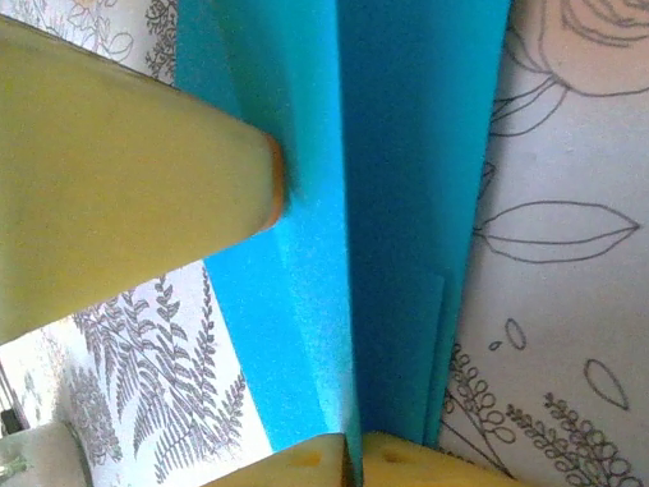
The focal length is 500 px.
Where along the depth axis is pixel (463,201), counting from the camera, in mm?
The camera is 72 mm from pixel (463,201).
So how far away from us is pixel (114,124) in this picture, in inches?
Around 2.3 in.
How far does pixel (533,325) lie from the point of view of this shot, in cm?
Pixel (533,325) sits about 6.8 cm away.
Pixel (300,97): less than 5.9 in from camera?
yes
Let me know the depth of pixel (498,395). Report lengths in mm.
Maybe 73 mm.
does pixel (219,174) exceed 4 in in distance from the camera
no
